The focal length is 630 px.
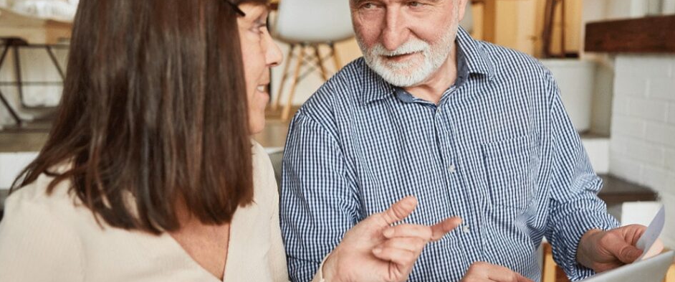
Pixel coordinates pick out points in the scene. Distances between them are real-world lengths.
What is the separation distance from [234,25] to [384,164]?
60 cm

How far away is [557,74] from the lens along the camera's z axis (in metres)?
2.68

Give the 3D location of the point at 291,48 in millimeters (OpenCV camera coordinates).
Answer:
(-259, -525, 3557)

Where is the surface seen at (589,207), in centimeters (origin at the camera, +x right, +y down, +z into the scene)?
(55, 15, 136)

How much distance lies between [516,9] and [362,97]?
16.9 feet

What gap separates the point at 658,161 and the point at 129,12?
2068mm

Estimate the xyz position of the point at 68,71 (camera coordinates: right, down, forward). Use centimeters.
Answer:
(-35, -9, 82)

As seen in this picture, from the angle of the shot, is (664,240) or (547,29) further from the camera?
(547,29)

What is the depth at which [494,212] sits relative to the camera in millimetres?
1354

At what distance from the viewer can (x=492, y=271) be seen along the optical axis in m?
1.07

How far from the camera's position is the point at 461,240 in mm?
1325

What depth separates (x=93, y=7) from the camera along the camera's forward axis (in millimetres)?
776

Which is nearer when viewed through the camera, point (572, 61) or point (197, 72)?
point (197, 72)

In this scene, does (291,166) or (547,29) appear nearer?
(291,166)

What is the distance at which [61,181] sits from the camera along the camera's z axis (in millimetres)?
783

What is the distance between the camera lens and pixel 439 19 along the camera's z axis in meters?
1.32

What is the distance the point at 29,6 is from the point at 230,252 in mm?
2212

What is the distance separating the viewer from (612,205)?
242 cm

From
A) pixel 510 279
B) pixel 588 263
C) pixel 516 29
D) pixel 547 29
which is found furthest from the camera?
pixel 516 29

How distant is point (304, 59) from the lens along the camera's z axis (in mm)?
4739

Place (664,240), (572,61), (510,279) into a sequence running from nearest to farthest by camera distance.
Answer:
1. (510,279)
2. (664,240)
3. (572,61)

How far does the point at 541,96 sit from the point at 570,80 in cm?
137

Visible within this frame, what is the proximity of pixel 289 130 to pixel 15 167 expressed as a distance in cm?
138
